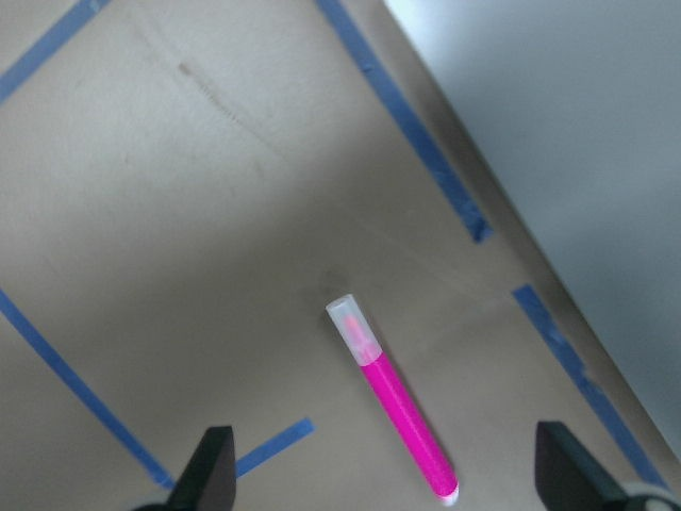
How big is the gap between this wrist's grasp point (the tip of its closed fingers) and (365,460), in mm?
166

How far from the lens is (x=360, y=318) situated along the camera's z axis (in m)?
0.282

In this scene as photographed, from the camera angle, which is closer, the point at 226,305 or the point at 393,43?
the point at 393,43

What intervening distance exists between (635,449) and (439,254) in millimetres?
168

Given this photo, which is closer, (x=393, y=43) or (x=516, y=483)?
(x=393, y=43)

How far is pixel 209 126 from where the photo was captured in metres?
0.265

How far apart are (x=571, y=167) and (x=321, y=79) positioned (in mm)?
134

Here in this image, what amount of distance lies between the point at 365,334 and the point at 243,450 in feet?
0.382

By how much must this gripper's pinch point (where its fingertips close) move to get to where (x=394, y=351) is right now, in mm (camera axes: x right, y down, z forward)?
(17, -1, 129)

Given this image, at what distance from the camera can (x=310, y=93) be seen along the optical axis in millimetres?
256

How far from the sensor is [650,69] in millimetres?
231

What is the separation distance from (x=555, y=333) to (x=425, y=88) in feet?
0.501

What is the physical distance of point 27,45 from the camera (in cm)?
26.1

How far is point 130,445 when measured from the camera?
0.320 meters

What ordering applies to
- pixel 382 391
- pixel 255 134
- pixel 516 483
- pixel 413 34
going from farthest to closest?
pixel 516 483 > pixel 382 391 > pixel 255 134 > pixel 413 34

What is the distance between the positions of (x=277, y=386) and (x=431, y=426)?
97 mm

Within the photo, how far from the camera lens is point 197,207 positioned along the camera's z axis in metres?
0.276

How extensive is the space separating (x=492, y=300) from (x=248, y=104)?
0.171 meters

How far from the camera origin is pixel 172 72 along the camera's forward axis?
0.851 feet

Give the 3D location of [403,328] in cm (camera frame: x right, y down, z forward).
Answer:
(3.4, 4.3, 28.5)

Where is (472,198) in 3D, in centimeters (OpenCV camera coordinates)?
(6.8, -3.0, 26.2)

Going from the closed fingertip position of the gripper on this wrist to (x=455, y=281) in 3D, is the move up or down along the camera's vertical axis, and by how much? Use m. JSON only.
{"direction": "up", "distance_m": 0.043}

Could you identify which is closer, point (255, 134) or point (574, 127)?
point (574, 127)

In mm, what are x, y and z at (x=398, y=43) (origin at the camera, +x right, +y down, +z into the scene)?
(26, -103, 241)

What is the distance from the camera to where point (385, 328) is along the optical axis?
286 millimetres

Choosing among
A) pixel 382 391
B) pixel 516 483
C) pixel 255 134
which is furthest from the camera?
pixel 516 483

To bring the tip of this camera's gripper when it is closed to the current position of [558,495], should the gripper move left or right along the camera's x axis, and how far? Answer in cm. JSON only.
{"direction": "right", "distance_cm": 4.5}
